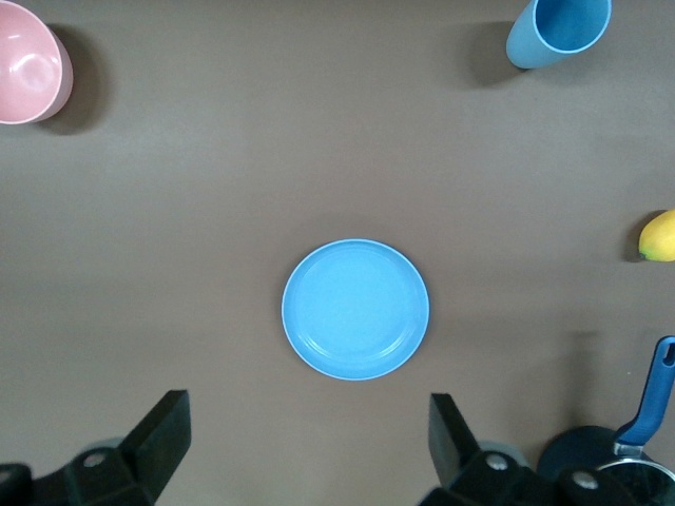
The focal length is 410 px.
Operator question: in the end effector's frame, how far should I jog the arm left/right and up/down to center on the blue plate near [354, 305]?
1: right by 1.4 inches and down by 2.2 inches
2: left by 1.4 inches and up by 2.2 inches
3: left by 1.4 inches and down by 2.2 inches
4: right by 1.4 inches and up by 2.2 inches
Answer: 1
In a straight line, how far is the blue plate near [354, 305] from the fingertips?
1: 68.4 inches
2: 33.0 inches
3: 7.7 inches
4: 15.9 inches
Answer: 4
